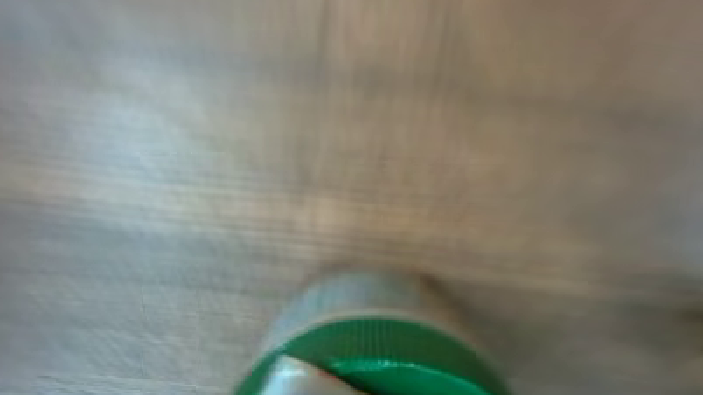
So how far away from us is the point at (x=345, y=203) in this picture? Answer: 17.4 centimeters
Measure how far the point at (x=345, y=203) and the point at (x=542, y=236) are from each other. Answer: 6.1 centimeters
Give me the depth of the point at (x=247, y=259). Answer: 17.6 centimeters
In the actual world, the point at (x=107, y=53) is how far from the point at (x=660, y=310)? Answer: 18.6 centimeters
I want to know how far the point at (x=660, y=310) is from the camera. Answer: 17.1 centimeters
